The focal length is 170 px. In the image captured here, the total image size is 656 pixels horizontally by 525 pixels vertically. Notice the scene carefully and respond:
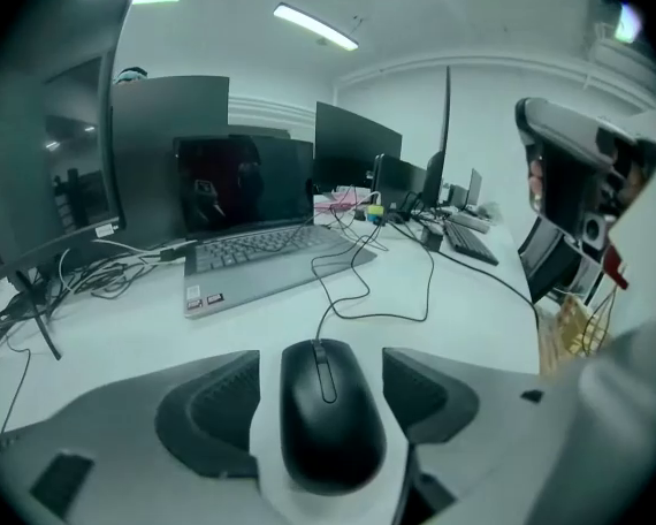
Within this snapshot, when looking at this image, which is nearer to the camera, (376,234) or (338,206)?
(376,234)

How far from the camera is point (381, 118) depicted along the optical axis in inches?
87.45

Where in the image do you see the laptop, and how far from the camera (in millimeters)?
[261,256], 286 millimeters

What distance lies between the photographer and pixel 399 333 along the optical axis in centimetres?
17.9

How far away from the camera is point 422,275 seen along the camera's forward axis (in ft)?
0.968

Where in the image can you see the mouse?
(328, 428)

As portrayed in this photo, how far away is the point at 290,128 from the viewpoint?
2808 mm

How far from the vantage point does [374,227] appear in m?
0.472

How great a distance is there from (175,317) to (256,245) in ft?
0.628

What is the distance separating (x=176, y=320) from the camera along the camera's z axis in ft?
0.506

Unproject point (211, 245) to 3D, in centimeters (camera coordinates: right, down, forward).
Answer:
(-23.0, -3.3, 30.0)

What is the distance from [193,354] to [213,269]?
0.138 meters

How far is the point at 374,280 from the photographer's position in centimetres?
26.8

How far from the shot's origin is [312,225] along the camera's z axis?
1.501 ft

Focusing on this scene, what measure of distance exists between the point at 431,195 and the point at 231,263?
46.8 cm

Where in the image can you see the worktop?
(480, 312)

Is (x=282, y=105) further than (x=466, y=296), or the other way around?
(x=282, y=105)

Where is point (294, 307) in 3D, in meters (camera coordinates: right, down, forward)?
(-0.040, 0.055, 0.200)

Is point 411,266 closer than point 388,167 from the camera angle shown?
Yes

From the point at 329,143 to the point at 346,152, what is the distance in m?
0.099
